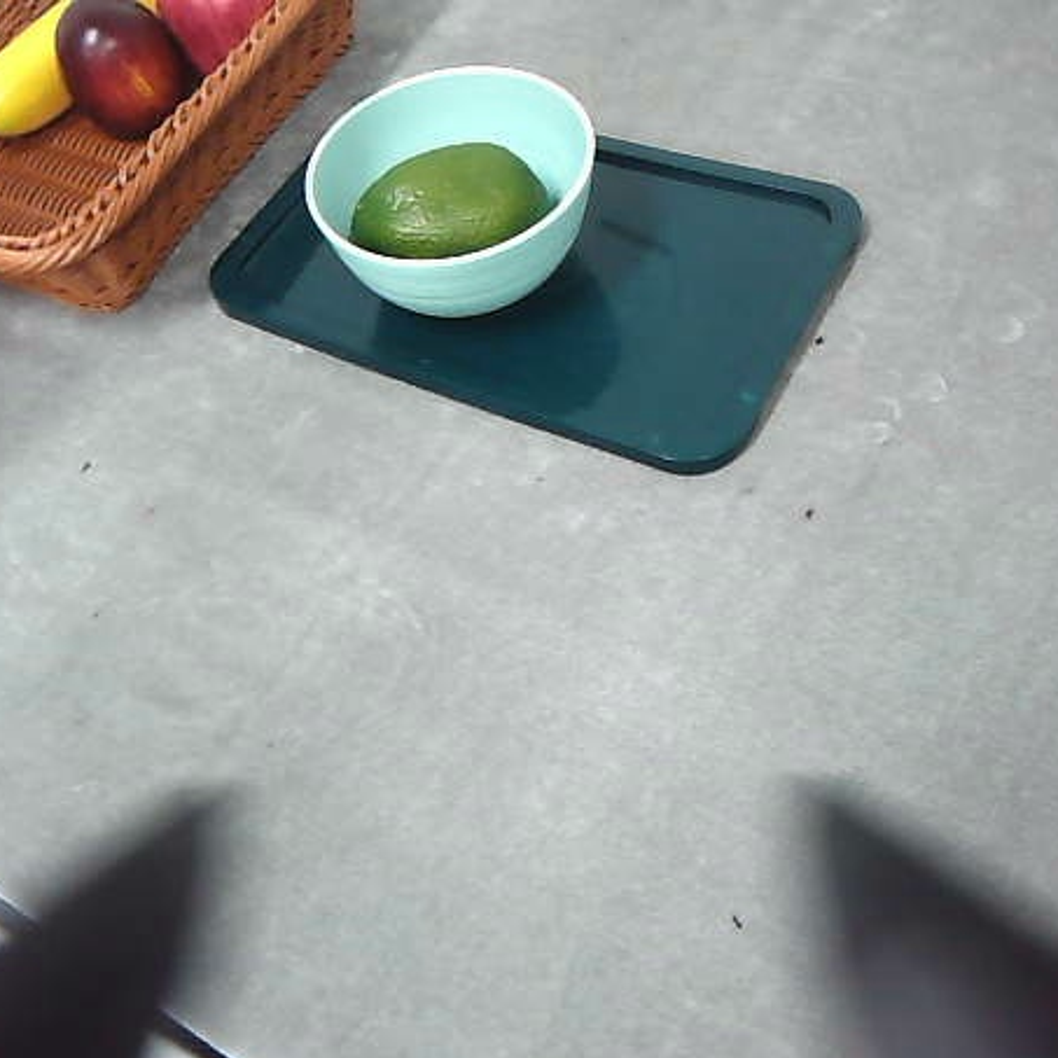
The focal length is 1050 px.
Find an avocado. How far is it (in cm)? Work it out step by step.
Location: (447, 202)
Edge pixels: (350, 226), (536, 180)
Size in pixels = √((536 - 350)² + (226 - 180)²) = 192 px
Physical size ≈ 8.0 cm
Distance = focal length · physical size / size in pixels = 1050 · 8.0 / 192 = 43.8 cm
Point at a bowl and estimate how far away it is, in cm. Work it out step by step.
Location: (470, 286)
Edge pixels: (304, 191), (589, 191)
Size in pixels = 589 - 304 = 285 px
Physical size ≈ 11.6 cm
Distance = focal length · physical size / size in pixels = 1050 · 11.6 / 285 = 42.7 cm
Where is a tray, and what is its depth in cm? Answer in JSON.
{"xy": [701, 304], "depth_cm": 44.3}
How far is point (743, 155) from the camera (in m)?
0.492
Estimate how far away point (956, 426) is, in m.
0.396
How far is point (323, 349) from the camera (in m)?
0.465
